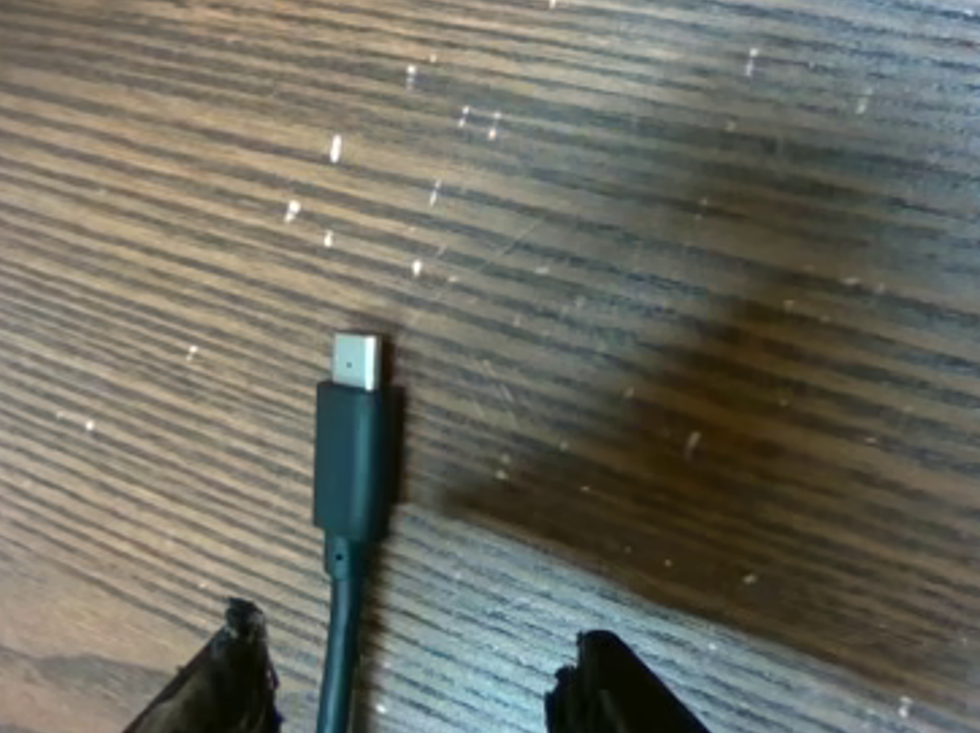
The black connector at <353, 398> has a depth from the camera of 11.7 centimeters.
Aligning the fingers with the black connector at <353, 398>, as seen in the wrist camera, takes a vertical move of 1.6 centimeters up.
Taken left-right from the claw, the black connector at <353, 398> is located 1.1 centimeters to the left.
